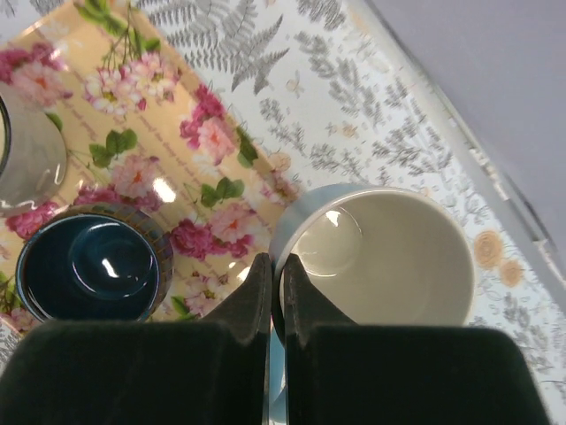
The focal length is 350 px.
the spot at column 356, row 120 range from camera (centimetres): 31
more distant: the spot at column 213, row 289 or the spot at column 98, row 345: spot at column 213, row 289
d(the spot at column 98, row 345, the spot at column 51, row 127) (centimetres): 25
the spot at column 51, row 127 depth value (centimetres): 23
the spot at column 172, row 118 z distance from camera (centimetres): 27
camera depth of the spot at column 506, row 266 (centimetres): 36
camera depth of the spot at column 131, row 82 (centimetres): 26
